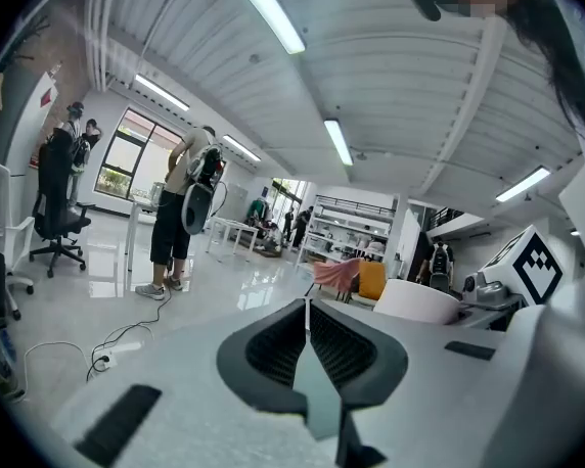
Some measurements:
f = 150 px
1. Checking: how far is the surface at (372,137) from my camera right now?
2.17 m
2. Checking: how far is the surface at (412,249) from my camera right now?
4.58 m
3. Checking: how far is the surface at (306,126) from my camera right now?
2.49 m
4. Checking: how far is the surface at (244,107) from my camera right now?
2.35 m
